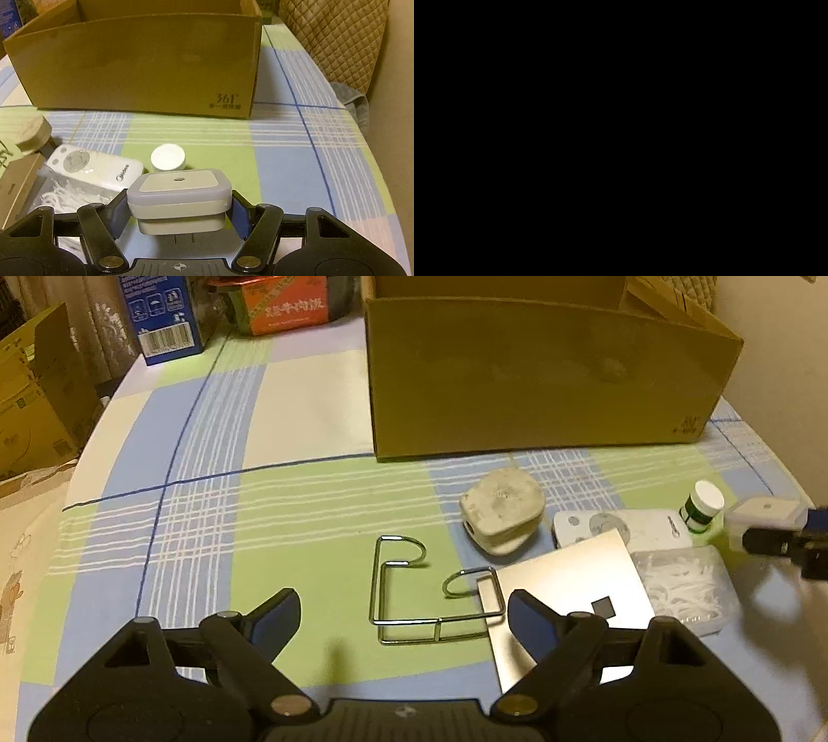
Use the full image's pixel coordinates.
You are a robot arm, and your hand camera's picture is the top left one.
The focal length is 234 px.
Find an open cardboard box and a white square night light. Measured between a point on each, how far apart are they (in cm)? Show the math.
Open cardboard box: pixel (136, 59), depth ≈ 23.5 cm
White square night light: pixel (179, 197), depth ≈ 10.7 cm
Difference across the image ≈ 12.0 cm
Depth difference = 23.5 − 10.7 = 12.8 cm
Total distance = √(difference across the image² + depth difference²) = √(12.0² + 12.8²) = 17.5 cm
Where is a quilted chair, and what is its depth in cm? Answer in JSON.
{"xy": [333, 25], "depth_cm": 51.8}
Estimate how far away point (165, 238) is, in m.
0.182
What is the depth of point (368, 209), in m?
0.169
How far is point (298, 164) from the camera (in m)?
0.222
